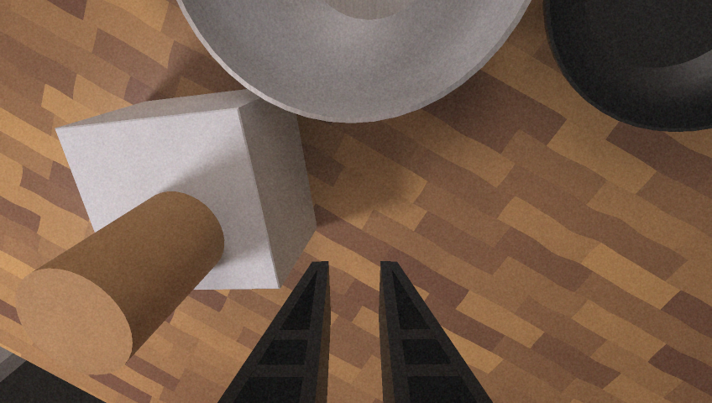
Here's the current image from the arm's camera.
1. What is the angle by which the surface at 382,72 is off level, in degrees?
53
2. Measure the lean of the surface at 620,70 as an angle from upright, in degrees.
59
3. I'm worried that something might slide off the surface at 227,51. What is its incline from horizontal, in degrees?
85
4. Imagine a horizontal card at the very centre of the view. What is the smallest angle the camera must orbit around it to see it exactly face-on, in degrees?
25
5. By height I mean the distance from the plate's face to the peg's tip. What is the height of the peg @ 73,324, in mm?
57
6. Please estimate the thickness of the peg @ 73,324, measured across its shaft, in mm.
36
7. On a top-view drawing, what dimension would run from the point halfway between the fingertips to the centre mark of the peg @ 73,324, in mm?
89
